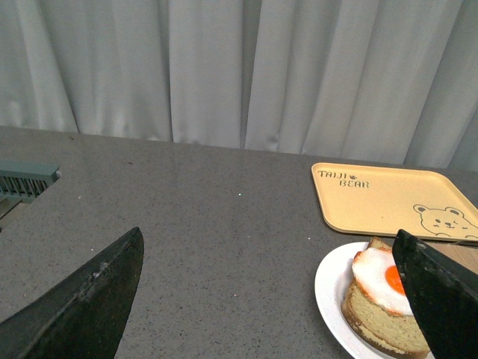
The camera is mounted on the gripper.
the plate located at (334, 274) relative to the jaws, all three axes please
In m, please. Positive means right and down and forward.
[0.119, 0.240, 0.207]
